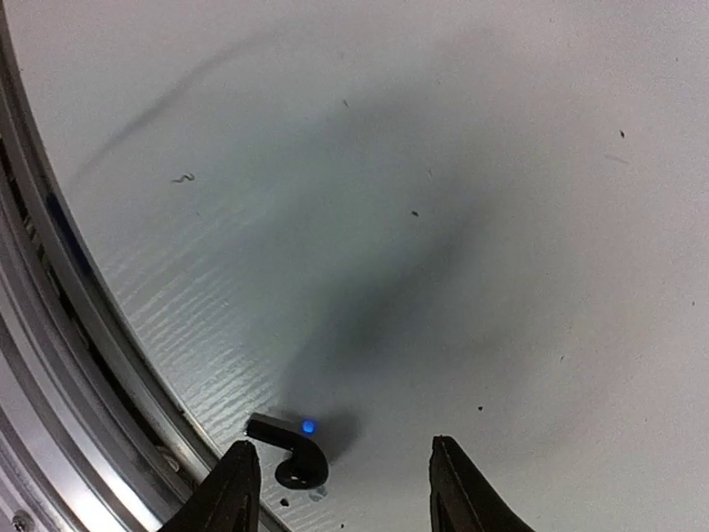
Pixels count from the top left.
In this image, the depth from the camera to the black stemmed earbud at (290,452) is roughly 12 centimeters.
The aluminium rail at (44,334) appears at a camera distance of 11 centimeters.
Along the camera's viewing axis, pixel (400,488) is 12 centimeters out.
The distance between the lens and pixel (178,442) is 13 centimeters.
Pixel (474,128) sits 12 centimeters from the camera.
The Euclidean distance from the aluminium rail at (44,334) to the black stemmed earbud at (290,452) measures 10 centimeters.
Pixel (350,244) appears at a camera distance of 12 centimeters.
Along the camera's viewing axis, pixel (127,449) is 12 centimeters out.
